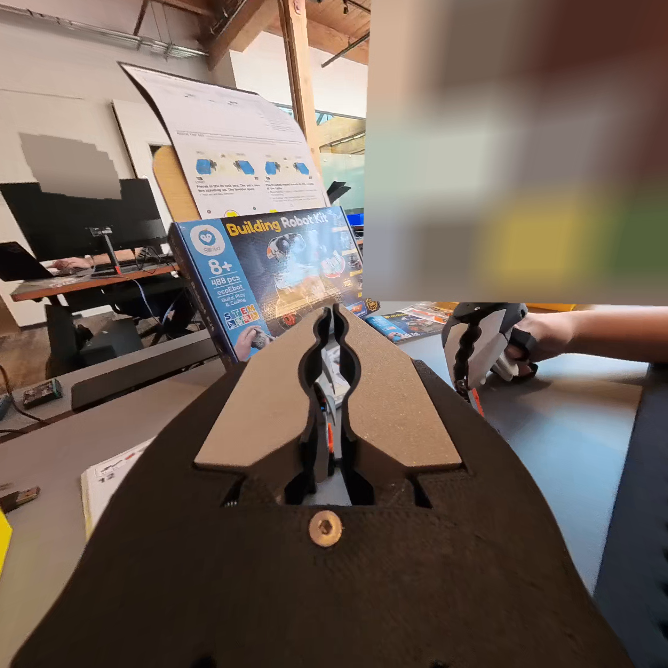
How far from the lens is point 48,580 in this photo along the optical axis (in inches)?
7.78

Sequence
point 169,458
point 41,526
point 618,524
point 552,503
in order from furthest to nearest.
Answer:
1. point 41,526
2. point 552,503
3. point 618,524
4. point 169,458

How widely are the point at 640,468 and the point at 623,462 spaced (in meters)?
0.034

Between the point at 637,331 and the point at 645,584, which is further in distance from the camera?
the point at 637,331

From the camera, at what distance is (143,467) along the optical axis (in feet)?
0.212

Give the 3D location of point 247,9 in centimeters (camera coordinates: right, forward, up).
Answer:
(-91.0, 296.1, 342.5)

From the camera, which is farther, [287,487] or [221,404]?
[287,487]

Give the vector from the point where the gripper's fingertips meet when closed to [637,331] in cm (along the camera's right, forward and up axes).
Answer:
(34.3, 16.4, -1.1)

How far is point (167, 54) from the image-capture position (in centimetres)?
345.0

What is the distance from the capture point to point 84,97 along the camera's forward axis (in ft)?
10.395

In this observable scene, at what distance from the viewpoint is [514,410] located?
0.306 metres

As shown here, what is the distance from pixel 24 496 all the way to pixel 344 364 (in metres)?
0.354

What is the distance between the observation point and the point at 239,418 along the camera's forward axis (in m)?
0.076

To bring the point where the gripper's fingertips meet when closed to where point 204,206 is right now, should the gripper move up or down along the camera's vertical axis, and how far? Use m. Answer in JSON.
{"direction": "up", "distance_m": 0.199}

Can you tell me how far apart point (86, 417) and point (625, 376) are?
0.686m

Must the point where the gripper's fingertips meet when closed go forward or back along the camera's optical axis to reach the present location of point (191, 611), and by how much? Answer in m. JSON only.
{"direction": "back", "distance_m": 0.111}

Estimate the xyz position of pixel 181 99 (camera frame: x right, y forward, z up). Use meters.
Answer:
(-0.260, 0.479, 0.401)

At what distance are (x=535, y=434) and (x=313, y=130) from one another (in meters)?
3.597

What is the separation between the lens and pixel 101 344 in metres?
1.354

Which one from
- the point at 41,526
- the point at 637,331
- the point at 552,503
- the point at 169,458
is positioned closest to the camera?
the point at 169,458

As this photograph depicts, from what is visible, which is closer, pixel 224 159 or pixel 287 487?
pixel 287 487

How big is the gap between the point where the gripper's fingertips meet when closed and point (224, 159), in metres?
0.494

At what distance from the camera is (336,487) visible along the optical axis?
0.794ft

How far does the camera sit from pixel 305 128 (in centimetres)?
294.2

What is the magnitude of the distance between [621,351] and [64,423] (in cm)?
70.0

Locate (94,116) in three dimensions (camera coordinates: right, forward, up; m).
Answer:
(-2.791, 3.270, 2.539)

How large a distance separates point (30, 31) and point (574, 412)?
203.86 inches
